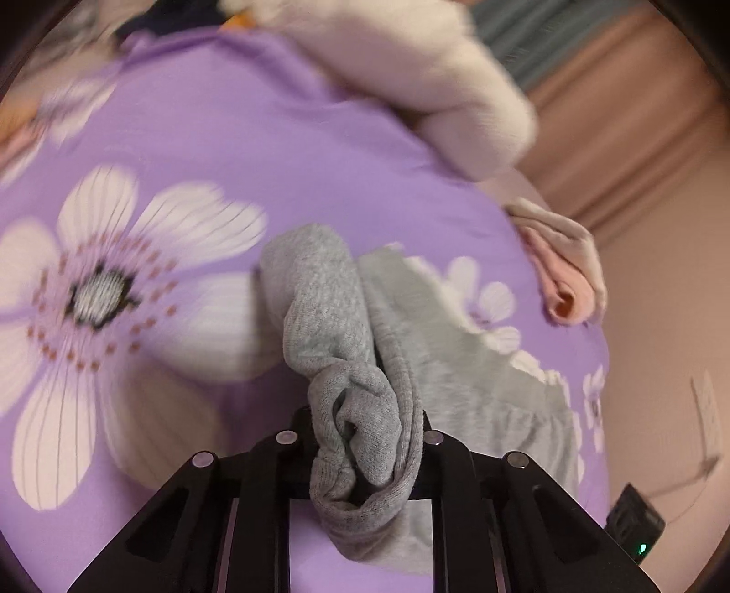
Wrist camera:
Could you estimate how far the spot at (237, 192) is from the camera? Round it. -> Approximately 20 cm.
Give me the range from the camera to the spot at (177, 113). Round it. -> Estimated at 17 cm.
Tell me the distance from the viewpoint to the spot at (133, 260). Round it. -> It's roughly 13 cm from the lens.
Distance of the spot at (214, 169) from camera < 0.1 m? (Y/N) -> N.
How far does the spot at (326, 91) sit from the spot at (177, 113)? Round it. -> Approximately 18 cm.
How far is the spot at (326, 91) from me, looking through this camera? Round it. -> It's roughly 27 cm from the lens.
